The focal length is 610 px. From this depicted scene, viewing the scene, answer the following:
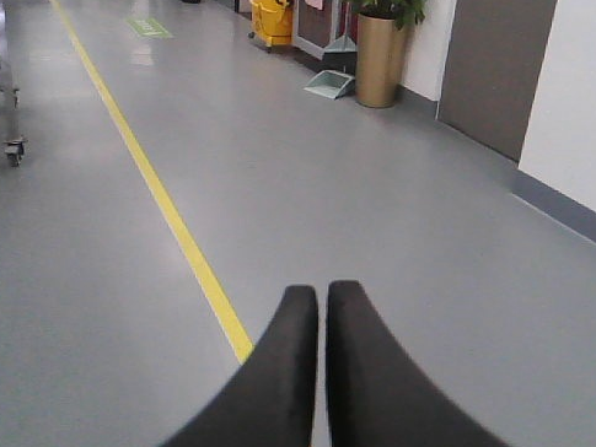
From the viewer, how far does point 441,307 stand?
6.043ft

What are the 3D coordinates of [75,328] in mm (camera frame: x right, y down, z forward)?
(-581, 272, 1654)

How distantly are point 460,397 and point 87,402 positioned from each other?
0.873 m

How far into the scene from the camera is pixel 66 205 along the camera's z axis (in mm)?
2228

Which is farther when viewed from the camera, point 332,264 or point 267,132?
point 267,132

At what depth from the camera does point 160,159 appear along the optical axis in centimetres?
265.6

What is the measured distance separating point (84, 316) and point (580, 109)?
6.022 feet

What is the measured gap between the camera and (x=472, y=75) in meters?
3.075

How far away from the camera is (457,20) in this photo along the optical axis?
309.2 centimetres

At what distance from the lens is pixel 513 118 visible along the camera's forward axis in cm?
288.3

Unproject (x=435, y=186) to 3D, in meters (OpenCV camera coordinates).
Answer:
(0.602, -0.163, 2.625)

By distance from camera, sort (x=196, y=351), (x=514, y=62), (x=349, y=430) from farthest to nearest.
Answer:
1. (x=514, y=62)
2. (x=196, y=351)
3. (x=349, y=430)

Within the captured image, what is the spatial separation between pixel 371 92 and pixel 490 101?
76.8cm

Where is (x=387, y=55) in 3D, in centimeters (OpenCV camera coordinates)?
(51.6, -96.2, 340.4)

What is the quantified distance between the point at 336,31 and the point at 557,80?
181.4 centimetres

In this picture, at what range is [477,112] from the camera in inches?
121.98

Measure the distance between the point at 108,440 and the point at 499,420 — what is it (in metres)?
0.878

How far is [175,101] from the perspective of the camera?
335.7 cm

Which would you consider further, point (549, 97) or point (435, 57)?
point (435, 57)

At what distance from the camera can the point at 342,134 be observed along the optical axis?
10.181ft

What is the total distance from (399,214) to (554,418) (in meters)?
1.030

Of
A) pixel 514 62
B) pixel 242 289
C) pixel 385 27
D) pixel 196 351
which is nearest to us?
pixel 196 351

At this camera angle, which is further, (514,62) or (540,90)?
(514,62)
